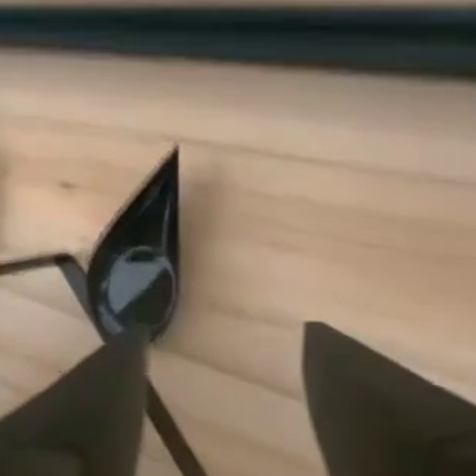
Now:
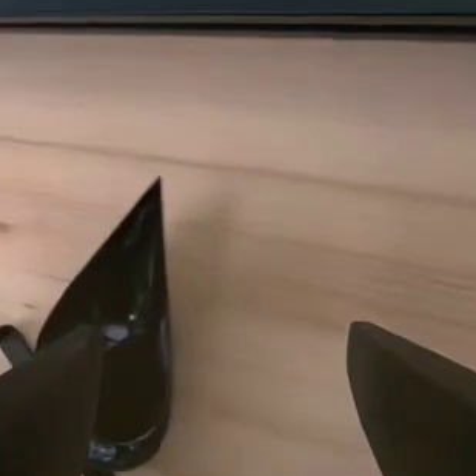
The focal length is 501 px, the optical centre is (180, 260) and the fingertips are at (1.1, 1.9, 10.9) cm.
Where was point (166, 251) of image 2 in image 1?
[179, 200]
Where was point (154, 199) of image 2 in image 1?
[173, 164]
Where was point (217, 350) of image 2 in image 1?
[212, 265]
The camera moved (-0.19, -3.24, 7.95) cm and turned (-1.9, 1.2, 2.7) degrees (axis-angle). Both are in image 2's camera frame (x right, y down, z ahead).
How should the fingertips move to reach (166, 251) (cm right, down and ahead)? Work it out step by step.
In image 1: (179, 200)
Lens distortion: small
Corrected for the turn = (179, 200) rotated by (1.9, -1.2, -2.7) degrees = (165, 183)
Disparity in y = 183 - 251 = -68 px
Pixels from centre = 183 - 260 = -77 px
Depth = (focal length · move down - pixels from centre · move ahead) / disparity = (501 · (-3.24) - (-77) · 7.95) / (-68) = (-1623.24 - (-612.15)) / (-68) = -1011.09 / (-68) = 14.9 cm
Right of the camera = (x - centre x) · depth / focal length = (166 - 180) · 14.9 / 501 = -0.4 cm
Down from the camera = (y - centre y) · depth / focal length = (251 - 260) · 14.9 / 501 = -0.3 cm
Offset = (right, down, depth) - fingertips = (-0.4, -0.3, 14.9) - (1.1, 1.9, 10.9) = (-1.5, -2.2, 4.0) cm
Between the fingers? no
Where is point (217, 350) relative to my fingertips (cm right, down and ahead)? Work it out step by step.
In image 1: (212, 265)
Lens distortion: small
Corrected for the turn = (212, 265) rotated by (1.9, -1.2, -2.7) degrees = (201, 247)
Disparity in y = 247 - 350 = -103 px
Pixels from centre = 247 - 260 = -13 px
Depth = (focal length · move down - pixels from centre · move ahead) / disparity = (501 · (-3.24) - (-13) · 7.95) / (-103) = (-1623.24 - (-103.35)) / (-103) = -1519.89 / (-103) = 14.8 cm
Right of the camera = (x - centre x) · depth / focal length = (217 - 180) · 14.8 / 501 = 1.1 cm
Down from the camera = (y - centre y) · depth / focal length = (350 - 260) · 14.8 / 501 = 2.7 cm
Offset = (right, down, depth) - fingertips = (1.1, 2.7, 14.8) - (1.1, 1.9, 10.9) = (0.0, 0.8, 3.9) cm
Between the fingers? no
